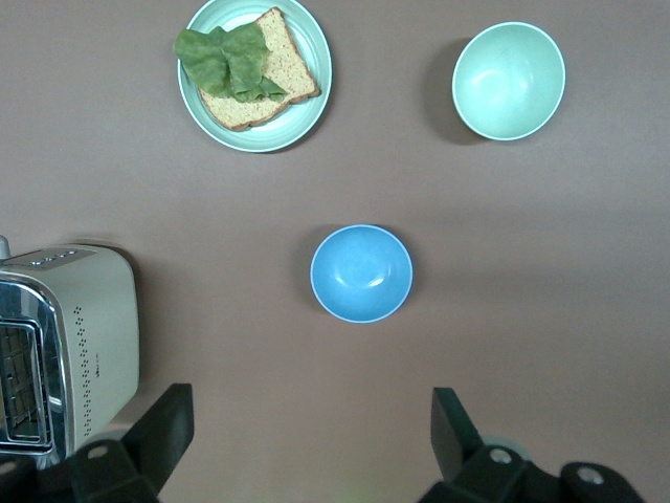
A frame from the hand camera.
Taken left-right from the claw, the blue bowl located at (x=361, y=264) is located 4.2 cm to the right.
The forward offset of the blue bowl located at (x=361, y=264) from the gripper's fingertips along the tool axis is 40.5 cm.
